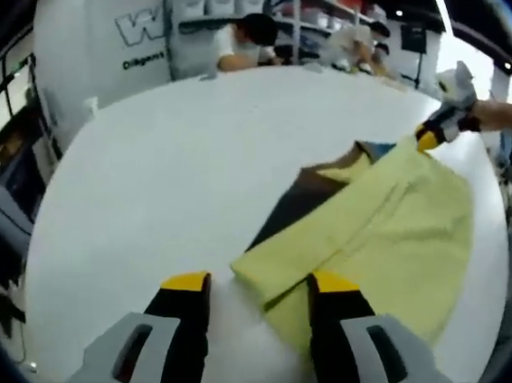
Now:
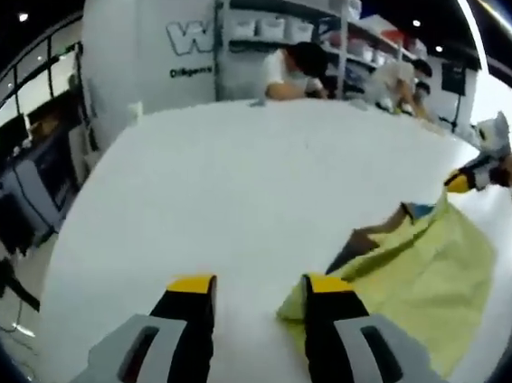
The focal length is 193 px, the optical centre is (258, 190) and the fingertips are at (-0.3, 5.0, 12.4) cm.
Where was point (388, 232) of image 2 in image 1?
[341, 168]
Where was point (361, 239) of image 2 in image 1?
[310, 177]
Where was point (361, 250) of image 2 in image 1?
[313, 189]
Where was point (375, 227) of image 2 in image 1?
[326, 164]
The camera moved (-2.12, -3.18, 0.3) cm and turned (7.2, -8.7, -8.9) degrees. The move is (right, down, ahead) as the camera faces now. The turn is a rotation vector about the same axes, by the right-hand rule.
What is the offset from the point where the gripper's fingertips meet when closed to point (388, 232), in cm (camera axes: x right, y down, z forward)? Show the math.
In image 1: (341, 168)
Lens distortion: too large to triangulate
Depth ~ 19.7 cm
Right of the camera ~ 16.3 cm
Down from the camera ~ 5.2 cm
Offset = (right, down, depth) - fingertips = (16.3, 5.2, 19.7) - (-0.3, 5.0, 12.4) = (16.6, 0.2, 7.3) cm
Between the fingers? no
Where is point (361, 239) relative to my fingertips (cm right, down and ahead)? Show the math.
In image 1: (310, 177)
Lens distortion: too large to triangulate
Depth ~ 18.9 cm
Right of the camera ~ 11.5 cm
Down from the camera ~ 5.5 cm
Offset = (right, down, depth) - fingertips = (11.5, 5.5, 18.9) - (-0.3, 5.0, 12.4) = (11.8, 0.5, 6.5) cm
Between the fingers? no
